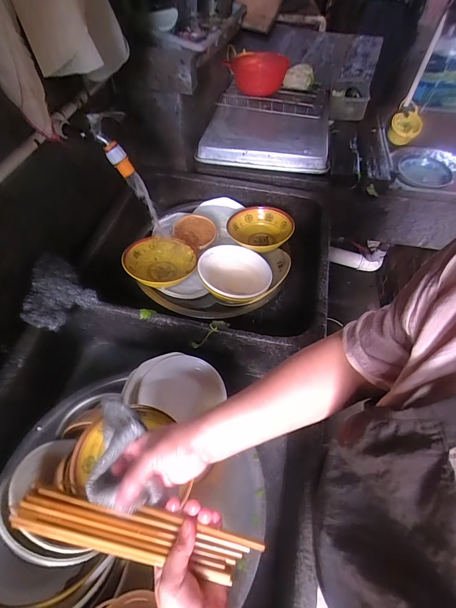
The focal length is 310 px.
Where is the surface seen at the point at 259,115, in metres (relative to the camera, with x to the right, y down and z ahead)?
(0.103, -0.616, 1.030)

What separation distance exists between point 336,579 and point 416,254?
51.97 inches

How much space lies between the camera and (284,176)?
0.926 meters

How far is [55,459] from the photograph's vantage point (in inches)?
19.53

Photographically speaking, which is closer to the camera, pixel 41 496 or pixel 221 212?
pixel 41 496

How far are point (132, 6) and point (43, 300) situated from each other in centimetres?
77.2

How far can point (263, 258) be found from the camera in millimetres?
801

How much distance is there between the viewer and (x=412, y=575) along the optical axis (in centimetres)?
22.0

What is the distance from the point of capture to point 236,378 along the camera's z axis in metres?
0.763

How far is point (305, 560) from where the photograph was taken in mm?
416

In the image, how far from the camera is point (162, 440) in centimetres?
34.5

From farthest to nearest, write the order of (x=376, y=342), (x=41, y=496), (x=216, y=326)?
(x=216, y=326) → (x=41, y=496) → (x=376, y=342)

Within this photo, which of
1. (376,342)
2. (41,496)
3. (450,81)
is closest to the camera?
(376,342)

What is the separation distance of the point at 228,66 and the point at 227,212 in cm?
56.8

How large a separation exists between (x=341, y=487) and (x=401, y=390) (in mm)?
126

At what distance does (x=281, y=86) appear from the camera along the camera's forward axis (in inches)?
43.80

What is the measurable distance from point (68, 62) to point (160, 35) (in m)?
0.431

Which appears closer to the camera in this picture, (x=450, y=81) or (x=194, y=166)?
(x=194, y=166)

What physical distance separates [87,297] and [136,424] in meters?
0.351

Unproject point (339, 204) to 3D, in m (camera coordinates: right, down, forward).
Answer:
(0.328, -0.292, 0.925)

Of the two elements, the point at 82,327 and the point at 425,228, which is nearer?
the point at 82,327

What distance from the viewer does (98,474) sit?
0.339m

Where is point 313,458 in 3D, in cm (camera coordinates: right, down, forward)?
(13.3, 24.0, 48.7)
